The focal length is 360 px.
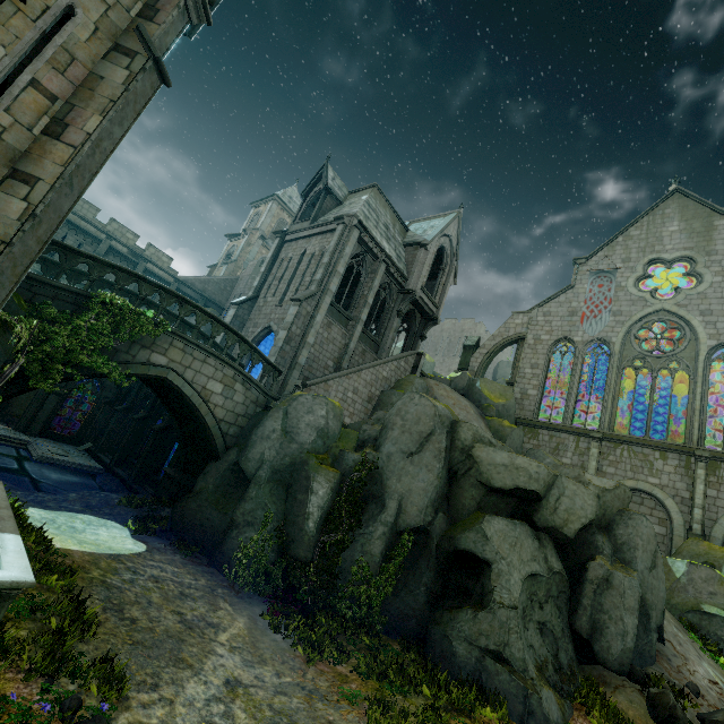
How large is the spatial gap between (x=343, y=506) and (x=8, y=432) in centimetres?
2176

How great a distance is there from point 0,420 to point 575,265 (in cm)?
4516

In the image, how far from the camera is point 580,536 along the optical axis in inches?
497

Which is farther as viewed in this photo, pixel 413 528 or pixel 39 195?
pixel 413 528

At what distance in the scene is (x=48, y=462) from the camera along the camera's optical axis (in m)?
18.7

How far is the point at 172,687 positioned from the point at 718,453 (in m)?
26.1

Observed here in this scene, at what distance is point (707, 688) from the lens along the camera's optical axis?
1080cm

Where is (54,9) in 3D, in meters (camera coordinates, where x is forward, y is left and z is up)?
(7.07, 6.00, 6.89)

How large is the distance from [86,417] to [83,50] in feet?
79.0

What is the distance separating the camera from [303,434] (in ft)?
44.9

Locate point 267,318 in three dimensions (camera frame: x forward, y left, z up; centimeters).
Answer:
(2355, 614, 283)

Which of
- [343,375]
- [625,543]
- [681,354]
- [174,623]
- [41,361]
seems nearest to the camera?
[174,623]

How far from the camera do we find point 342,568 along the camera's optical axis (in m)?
12.1

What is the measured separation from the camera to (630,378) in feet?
145

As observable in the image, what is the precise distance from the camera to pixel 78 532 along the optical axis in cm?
1132

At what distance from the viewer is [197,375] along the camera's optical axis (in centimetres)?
1309

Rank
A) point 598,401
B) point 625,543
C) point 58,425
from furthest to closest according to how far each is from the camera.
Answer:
point 598,401 → point 58,425 → point 625,543

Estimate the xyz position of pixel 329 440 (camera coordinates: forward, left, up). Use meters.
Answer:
(14.13, 1.26, -3.07)

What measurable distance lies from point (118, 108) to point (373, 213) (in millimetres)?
19802

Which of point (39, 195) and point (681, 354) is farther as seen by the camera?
point (681, 354)

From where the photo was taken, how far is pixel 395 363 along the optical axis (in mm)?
23016

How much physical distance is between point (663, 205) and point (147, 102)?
113ft

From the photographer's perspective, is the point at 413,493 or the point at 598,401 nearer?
the point at 413,493
